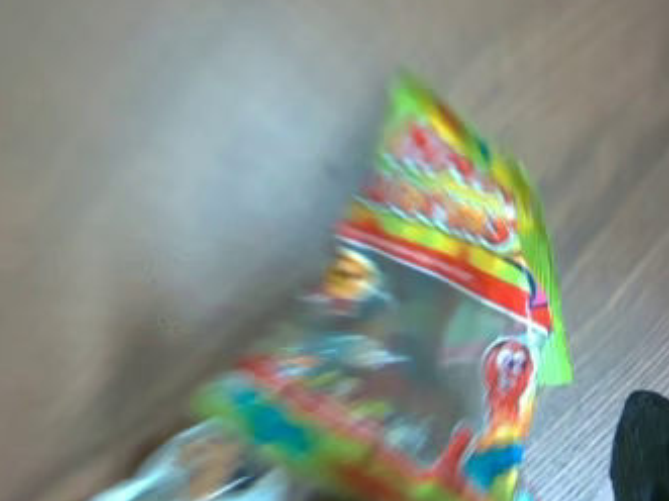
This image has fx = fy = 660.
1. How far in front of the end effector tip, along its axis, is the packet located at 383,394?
116 mm.
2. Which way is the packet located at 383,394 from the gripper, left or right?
Right.
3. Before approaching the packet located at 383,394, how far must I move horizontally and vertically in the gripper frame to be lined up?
Right: 47 mm, then down: 101 mm.
